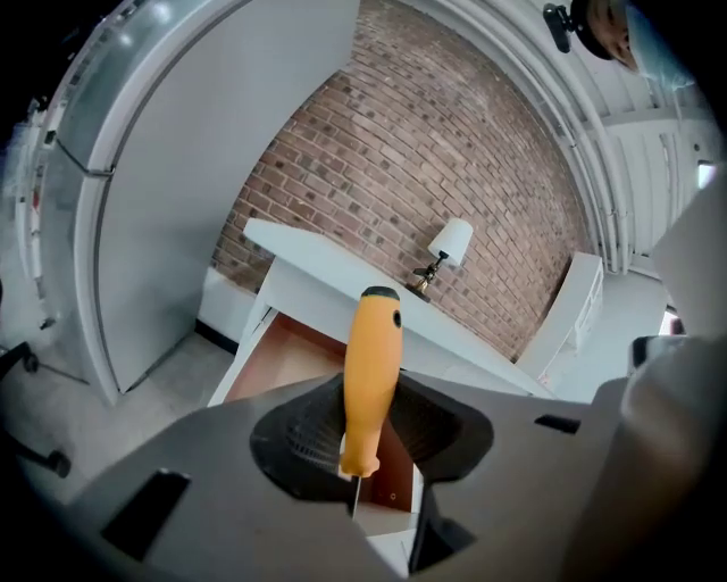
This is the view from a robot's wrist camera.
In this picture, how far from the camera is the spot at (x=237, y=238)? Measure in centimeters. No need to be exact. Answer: 64 cm
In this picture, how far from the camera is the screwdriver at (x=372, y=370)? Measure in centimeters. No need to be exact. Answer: 8 cm
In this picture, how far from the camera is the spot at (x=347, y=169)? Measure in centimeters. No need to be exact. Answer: 63 cm
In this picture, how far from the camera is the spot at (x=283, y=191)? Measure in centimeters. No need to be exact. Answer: 62 cm
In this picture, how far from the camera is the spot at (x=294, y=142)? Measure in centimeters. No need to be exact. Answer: 56 cm
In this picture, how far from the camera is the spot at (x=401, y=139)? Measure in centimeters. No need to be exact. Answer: 62 cm
